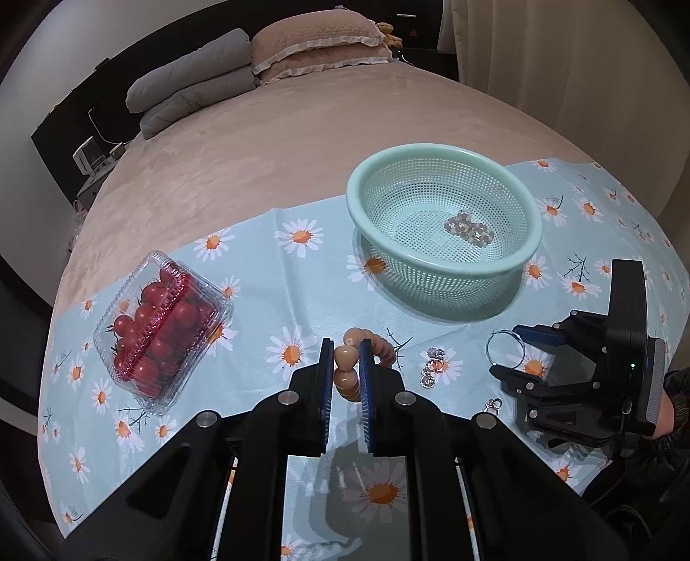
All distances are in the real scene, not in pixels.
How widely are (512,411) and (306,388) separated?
0.690 ft

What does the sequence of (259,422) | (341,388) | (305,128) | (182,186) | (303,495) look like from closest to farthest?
(259,422) < (341,388) < (303,495) < (182,186) < (305,128)

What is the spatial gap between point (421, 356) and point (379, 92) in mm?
751

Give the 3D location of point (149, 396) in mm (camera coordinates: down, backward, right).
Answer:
(126, -212, -213)

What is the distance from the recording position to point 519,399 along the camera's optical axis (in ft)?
0.627

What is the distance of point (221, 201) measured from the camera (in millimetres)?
392

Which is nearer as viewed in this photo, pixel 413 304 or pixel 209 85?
pixel 413 304

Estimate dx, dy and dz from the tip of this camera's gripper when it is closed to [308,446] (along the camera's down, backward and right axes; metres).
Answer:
(0.014, 0.063, -0.010)

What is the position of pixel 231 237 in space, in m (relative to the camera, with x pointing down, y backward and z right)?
(-0.059, -0.333, -0.152)

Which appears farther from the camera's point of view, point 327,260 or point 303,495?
point 327,260

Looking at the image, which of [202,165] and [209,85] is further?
[209,85]

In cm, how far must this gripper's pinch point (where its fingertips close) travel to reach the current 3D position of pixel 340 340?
11.9

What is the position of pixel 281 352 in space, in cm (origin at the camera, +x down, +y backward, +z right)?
(6.9, -24.5, -6.1)

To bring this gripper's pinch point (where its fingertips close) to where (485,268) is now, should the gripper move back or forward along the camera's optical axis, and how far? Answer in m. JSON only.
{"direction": "forward", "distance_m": 0.055}

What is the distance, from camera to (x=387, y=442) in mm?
66

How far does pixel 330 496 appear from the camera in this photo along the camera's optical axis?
6.52 inches

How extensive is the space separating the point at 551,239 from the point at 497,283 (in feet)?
0.435

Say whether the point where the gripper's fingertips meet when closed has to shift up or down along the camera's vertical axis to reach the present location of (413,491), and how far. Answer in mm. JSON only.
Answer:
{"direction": "down", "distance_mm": 17}

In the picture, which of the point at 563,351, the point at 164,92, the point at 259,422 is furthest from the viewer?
the point at 164,92

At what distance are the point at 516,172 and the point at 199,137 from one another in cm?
81.5

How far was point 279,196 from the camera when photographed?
37.2 cm

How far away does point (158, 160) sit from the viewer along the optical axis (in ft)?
2.010

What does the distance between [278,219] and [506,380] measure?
12.49 inches

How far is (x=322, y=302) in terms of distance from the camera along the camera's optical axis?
0.270 m

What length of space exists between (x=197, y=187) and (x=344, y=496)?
53.9 cm

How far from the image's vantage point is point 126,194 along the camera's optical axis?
531mm

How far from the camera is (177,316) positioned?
23.2cm
